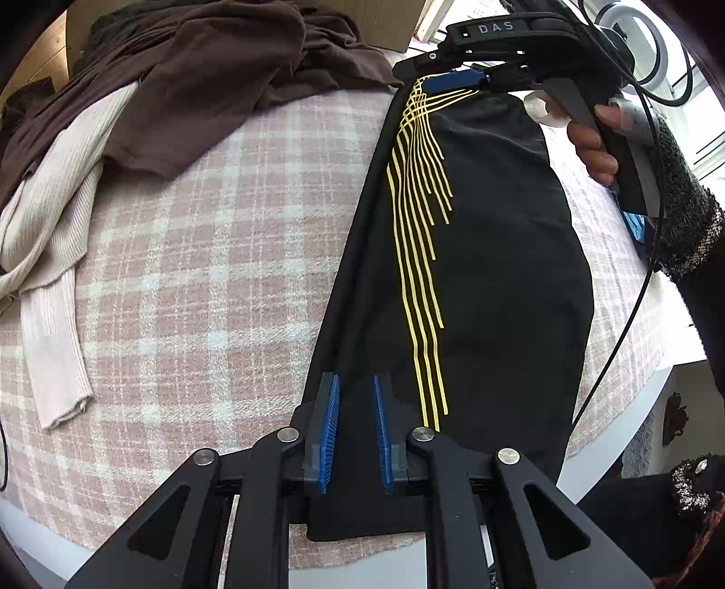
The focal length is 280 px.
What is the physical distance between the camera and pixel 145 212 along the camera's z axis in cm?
14.6

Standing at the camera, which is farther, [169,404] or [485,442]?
[485,442]

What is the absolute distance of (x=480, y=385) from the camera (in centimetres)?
16.8

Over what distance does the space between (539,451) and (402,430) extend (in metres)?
0.168

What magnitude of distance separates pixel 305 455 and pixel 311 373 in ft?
0.246

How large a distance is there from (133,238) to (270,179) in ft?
0.353

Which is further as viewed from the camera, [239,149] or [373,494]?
[239,149]

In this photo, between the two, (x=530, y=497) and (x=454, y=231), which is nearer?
(x=530, y=497)

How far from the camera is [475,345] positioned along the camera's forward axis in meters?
0.174

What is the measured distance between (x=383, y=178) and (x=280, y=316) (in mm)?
125

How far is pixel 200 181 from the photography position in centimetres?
16.2

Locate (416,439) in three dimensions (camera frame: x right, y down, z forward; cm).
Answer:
(1.7, 3.8, 7.3)

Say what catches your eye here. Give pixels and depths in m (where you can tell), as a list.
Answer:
- cream ribbed knit sweater (50, 254)
- pink-and-white plaid cloth (204, 272): 0.150 m

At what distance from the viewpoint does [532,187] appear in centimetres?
23.7

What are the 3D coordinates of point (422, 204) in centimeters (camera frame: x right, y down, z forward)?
(4.8, -7.8, 19.6)

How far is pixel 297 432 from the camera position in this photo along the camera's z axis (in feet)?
0.255

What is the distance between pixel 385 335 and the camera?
163 mm

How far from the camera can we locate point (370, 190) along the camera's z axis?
184 mm
